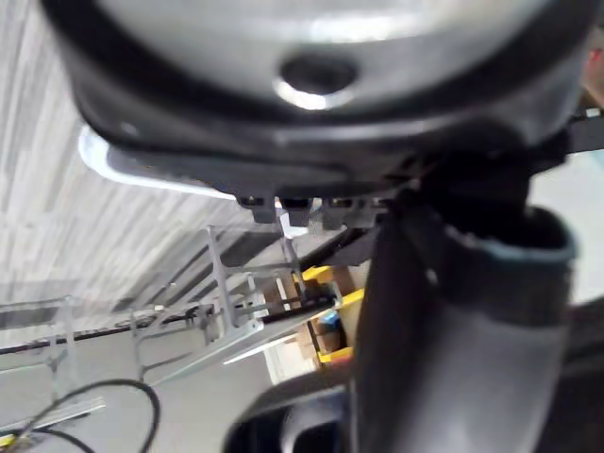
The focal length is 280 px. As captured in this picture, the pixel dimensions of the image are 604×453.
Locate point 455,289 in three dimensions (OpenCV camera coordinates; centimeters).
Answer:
(2.2, 0.7, 4.4)

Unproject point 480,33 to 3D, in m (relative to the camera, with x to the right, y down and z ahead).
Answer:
(0.023, -0.029, 0.039)

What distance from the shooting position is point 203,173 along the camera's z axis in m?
0.067

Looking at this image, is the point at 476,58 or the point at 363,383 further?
the point at 363,383

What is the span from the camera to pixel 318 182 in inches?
2.88

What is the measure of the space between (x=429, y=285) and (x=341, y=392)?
0.047 m

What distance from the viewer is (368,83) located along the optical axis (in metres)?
0.044

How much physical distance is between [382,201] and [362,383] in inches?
2.29

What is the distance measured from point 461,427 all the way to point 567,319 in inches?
0.91

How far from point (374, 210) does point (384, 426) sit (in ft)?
0.235

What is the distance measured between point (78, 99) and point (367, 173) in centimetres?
5.8

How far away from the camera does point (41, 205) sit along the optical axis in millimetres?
1097

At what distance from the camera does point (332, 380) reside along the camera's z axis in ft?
0.270

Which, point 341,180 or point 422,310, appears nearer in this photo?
point 422,310

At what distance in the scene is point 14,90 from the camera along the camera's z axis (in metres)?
0.733

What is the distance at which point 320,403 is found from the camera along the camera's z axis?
8.2 cm

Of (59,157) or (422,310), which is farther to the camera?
(59,157)

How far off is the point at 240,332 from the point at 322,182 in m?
1.084

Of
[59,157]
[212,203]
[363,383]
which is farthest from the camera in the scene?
[212,203]

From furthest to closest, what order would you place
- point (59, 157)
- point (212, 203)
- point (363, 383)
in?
point (212, 203) > point (59, 157) > point (363, 383)

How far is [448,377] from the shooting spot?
45 millimetres

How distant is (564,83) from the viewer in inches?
1.62

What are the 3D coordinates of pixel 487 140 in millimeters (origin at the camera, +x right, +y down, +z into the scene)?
(29, -17, 48)
